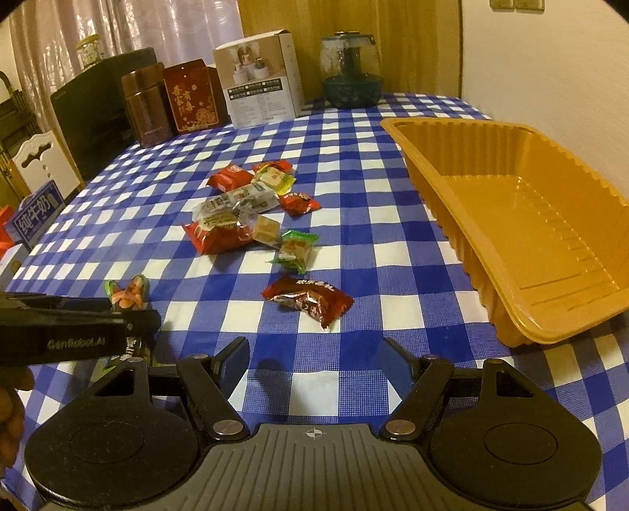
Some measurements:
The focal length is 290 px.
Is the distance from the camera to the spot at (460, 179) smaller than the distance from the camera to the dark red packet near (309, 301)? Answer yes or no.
No

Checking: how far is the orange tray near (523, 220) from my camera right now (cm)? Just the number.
23.7

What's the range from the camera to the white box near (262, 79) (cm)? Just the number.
46.0

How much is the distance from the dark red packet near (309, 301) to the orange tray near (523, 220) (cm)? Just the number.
23.0

